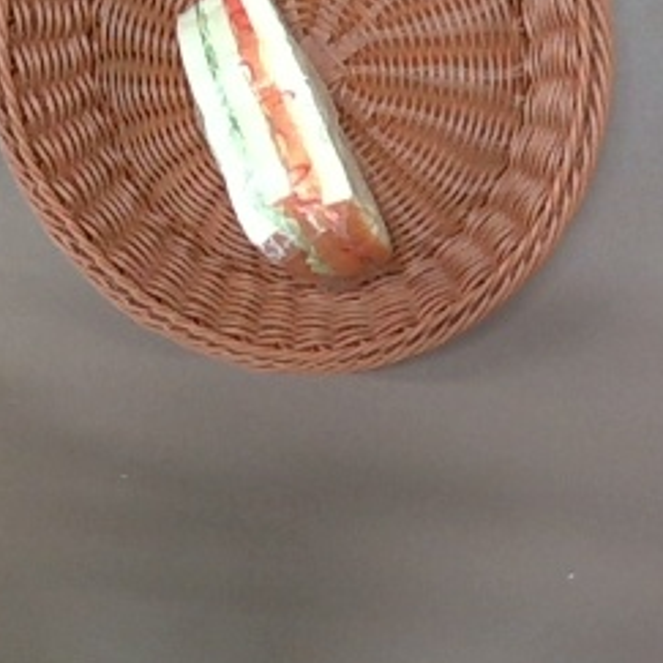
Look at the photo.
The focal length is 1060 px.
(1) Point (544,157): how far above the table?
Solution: 3.1 cm
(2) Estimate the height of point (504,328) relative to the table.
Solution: 0.0 cm
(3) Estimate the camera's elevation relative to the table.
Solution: 57.9 cm
